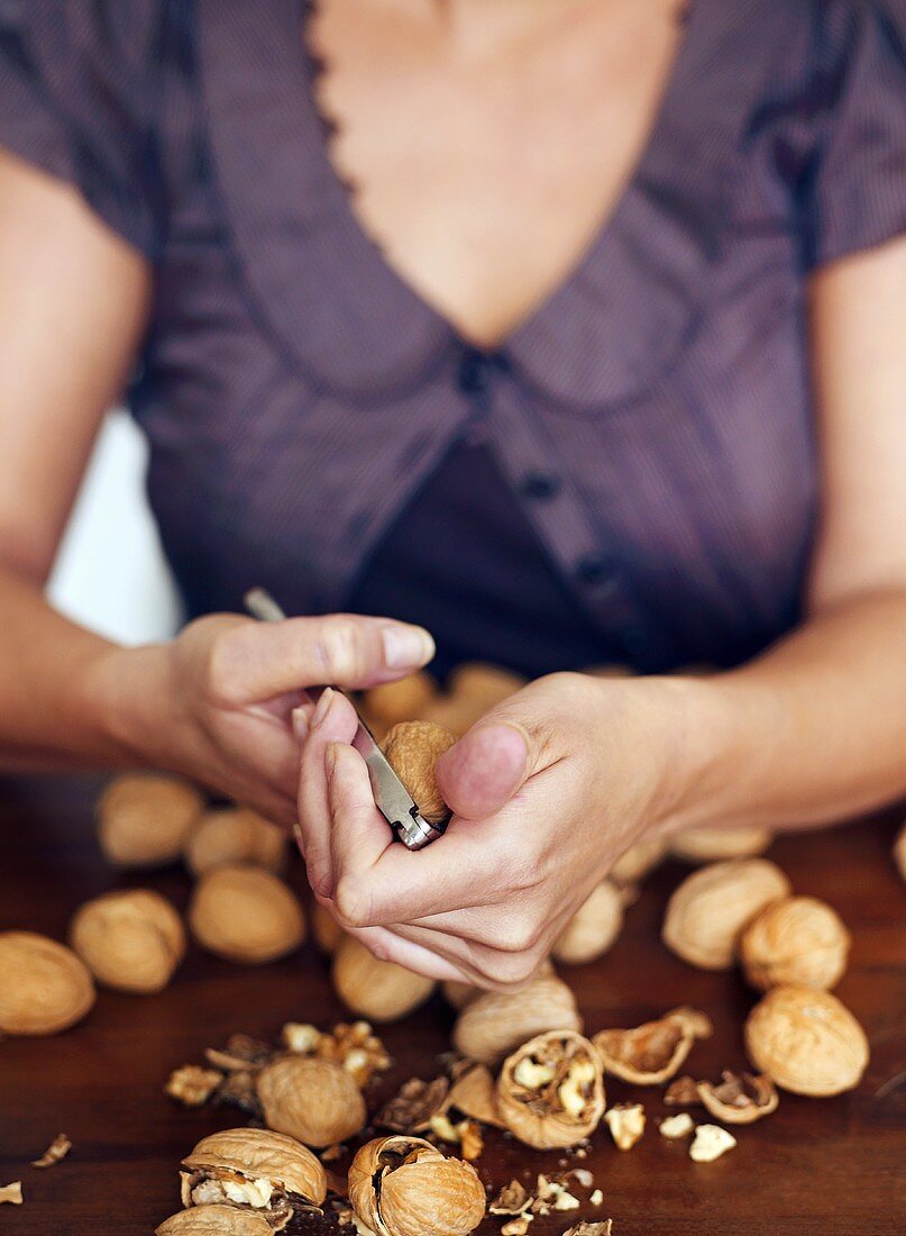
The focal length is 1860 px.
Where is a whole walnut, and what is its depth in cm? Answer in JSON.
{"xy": [513, 1018], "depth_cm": 55.1}
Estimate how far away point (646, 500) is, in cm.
73.2
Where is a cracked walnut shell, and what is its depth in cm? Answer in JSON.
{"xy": [253, 1173], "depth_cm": 50.2}
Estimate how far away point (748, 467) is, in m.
0.73
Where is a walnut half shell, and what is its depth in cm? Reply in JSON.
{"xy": [552, 1090], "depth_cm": 52.9}
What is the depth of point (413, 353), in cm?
71.7
